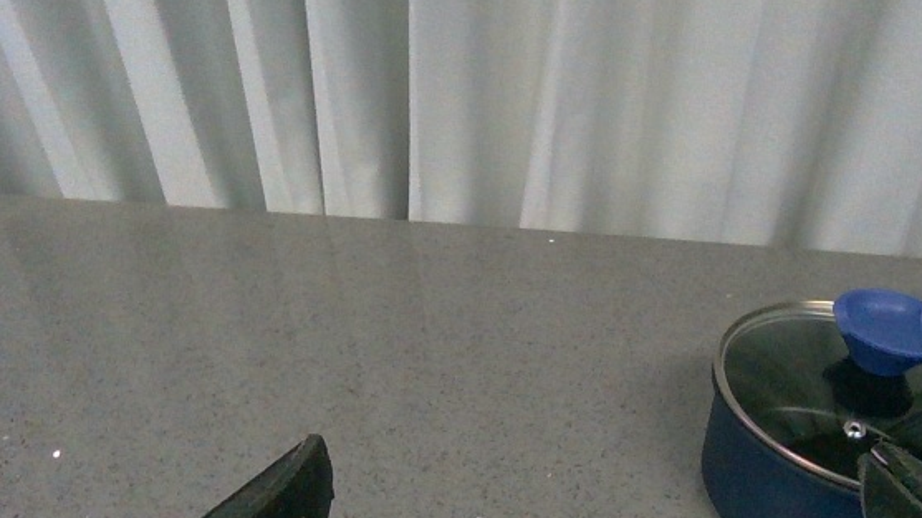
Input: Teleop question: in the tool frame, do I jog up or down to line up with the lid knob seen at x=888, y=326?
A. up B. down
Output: B
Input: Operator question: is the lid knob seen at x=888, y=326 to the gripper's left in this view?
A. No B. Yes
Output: A
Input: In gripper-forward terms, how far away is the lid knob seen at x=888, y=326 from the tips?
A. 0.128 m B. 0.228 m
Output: B
